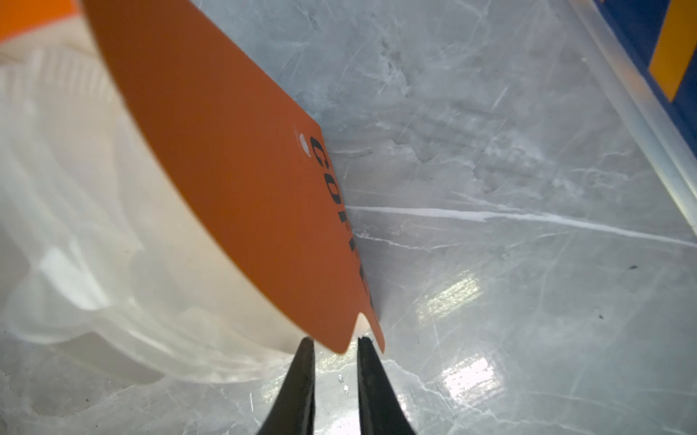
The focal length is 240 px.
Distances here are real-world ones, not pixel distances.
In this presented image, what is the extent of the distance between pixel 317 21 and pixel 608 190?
19.9 cm

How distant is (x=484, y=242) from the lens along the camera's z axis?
0.483ft

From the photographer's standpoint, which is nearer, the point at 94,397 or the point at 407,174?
the point at 407,174

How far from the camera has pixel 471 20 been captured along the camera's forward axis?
0.488ft

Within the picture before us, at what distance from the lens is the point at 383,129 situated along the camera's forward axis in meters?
0.156

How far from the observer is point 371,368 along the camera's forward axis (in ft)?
0.246

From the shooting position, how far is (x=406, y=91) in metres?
0.154

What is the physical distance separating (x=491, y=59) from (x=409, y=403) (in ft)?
0.669

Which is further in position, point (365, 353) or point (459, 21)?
point (459, 21)

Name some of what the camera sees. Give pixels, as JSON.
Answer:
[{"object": "filter pack", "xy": [226, 180]}]

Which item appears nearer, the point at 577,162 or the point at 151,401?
the point at 577,162

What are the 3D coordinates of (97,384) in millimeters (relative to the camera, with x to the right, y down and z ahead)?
(-182, 123, 184)

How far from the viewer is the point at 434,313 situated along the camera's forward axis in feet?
0.495

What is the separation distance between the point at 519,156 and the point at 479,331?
3.97 inches

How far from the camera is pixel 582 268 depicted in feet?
0.459

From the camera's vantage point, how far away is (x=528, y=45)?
144mm

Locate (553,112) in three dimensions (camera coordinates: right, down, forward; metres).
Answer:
(0.125, -0.054, 0.142)

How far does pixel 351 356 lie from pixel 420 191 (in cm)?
10.8
